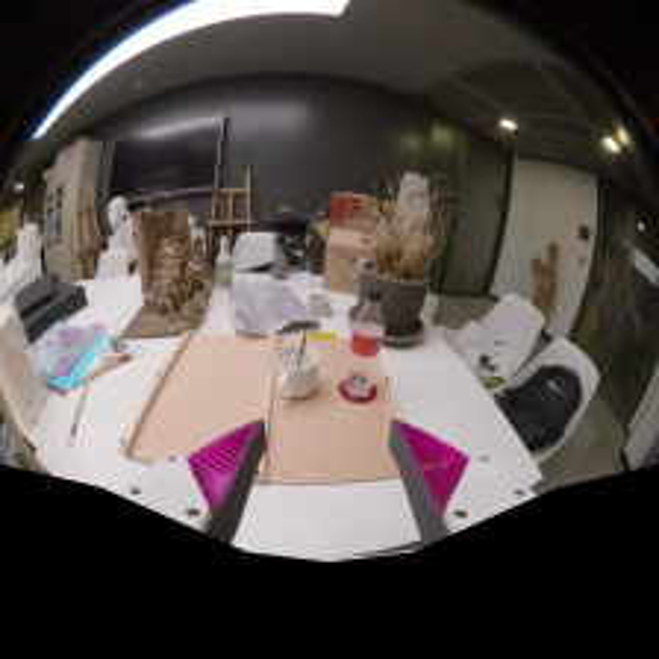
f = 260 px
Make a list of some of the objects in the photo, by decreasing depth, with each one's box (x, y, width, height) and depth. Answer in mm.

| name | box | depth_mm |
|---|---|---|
| wooden easel | [206, 171, 50, 94] | 2287 |
| white chair | [232, 232, 45, 42] | 1959 |
| newspaper | [456, 321, 56, 59] | 1292 |
| white chair | [480, 294, 64, 83] | 1248 |
| cardboard box | [324, 227, 50, 67] | 1011 |
| newspaper | [227, 282, 94, 53] | 890 |
| potted dried plant | [359, 182, 91, 156] | 746 |
| brown sculpture | [127, 215, 85, 120] | 705 |
| wooden drawing board | [127, 332, 150, 130] | 531 |
| white mug | [277, 344, 41, 56] | 492 |
| bottle with red liquid | [341, 288, 44, 115] | 465 |
| wooden drawing board | [265, 338, 135, 147] | 456 |

